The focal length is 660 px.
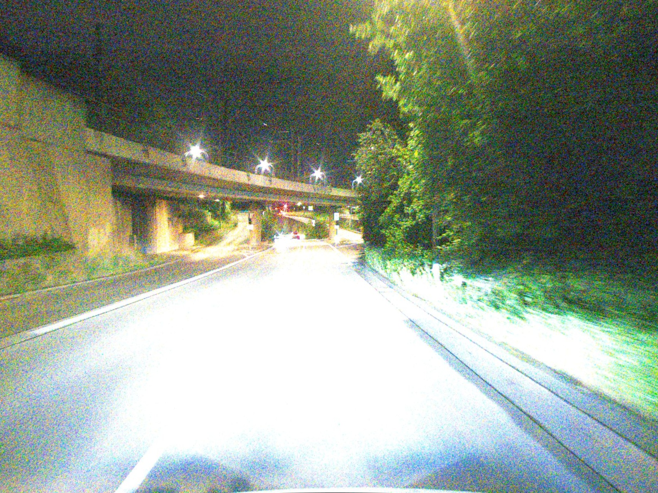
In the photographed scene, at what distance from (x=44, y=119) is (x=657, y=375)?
24.7 meters

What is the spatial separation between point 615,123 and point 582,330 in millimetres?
4359

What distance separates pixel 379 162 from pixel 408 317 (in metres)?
16.0

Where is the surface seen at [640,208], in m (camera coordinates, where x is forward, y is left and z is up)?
(9.79, -4.61, 0.53)

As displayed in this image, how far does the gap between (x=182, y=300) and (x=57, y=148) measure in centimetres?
1270

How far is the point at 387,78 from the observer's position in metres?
12.7

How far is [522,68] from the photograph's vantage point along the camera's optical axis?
32.9 feet

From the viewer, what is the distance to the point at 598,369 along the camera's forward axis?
6.30m

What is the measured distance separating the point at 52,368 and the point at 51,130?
795 inches

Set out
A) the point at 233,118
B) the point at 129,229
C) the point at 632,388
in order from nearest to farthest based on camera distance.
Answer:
1. the point at 632,388
2. the point at 129,229
3. the point at 233,118

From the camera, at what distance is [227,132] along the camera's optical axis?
68.2 meters

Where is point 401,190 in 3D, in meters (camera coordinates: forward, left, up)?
(22.63, -2.48, 1.84)

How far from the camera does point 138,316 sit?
13.5 metres

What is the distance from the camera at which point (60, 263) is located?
77.7 feet

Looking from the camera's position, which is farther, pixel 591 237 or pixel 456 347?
pixel 591 237

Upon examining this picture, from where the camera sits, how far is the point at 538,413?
6072 millimetres

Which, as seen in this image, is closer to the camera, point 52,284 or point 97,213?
point 52,284

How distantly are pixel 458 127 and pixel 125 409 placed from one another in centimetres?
734

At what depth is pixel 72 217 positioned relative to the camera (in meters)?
27.7

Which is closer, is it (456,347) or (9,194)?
(456,347)

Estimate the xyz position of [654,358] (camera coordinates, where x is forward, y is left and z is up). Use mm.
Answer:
(5693, -2796, -916)

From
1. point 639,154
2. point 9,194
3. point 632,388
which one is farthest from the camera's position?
point 9,194

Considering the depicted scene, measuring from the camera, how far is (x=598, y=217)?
1139 centimetres
